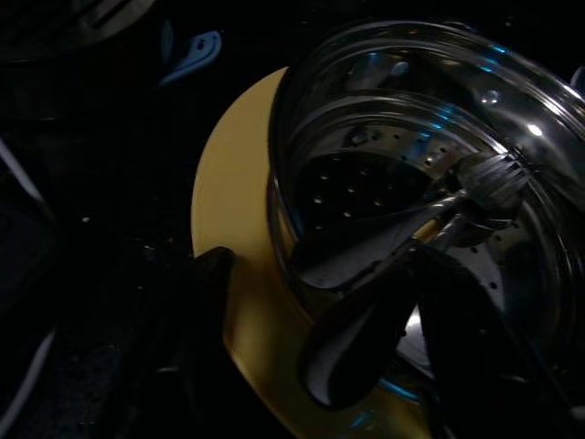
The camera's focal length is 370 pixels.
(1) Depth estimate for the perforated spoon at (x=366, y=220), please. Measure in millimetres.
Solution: 128 millimetres
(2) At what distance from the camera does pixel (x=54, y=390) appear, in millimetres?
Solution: 125 millimetres
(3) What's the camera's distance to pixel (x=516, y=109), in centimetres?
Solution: 18.0 centimetres
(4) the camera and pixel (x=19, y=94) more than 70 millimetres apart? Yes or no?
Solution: yes
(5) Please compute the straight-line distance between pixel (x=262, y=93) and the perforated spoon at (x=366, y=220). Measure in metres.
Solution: 0.092 metres
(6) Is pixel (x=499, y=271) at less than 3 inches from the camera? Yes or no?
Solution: no
